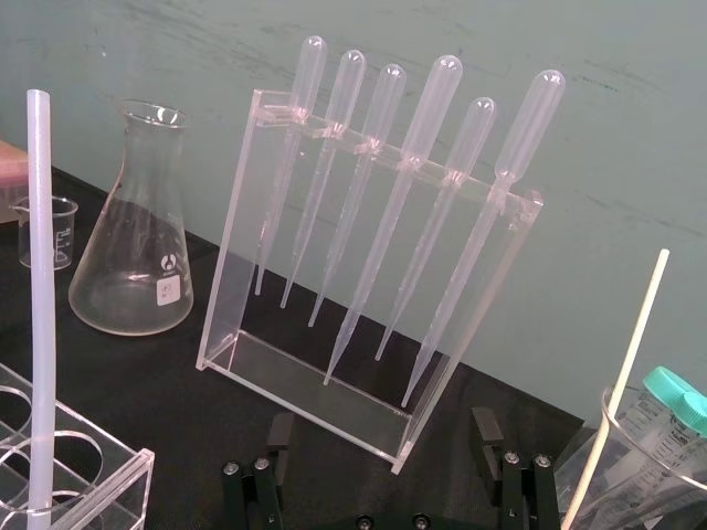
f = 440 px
[request] How far are the surface at (38, 84) and the surface at (584, 339) from each other?
Options: 1050 mm | 2138 mm | 4357 mm | 8878 mm
[reply] 1050 mm
[request] Would the surface at (160, 107) be farther from the viewpoint than the surface at (141, 42)?
Options: No | Yes
[reply] No
[request] Quick check: how far is the surface at (661, 184) from the surface at (6, 352)?
Options: 1660 mm | 1050 mm | 664 mm
[reply] 664 mm
[request] The surface at (160, 107) to the surface at (141, 42), how far?
Options: 1191 mm | 5561 mm | 2573 mm | 551 mm
[reply] 551 mm
[request] whether the surface at (584, 339) is farther from the viewer than the surface at (152, 391)
Options: Yes | No
[reply] Yes
[request] Which is nearest the camera out of the surface at (661, 184) and the surface at (6, 352)?
Options: the surface at (661, 184) | the surface at (6, 352)
[reply] the surface at (6, 352)
[request] If I'm looking through this camera, how far away is the surface at (38, 84)?
Options: 812 mm | 492 mm | 1340 mm | 2212 mm
[reply] 812 mm
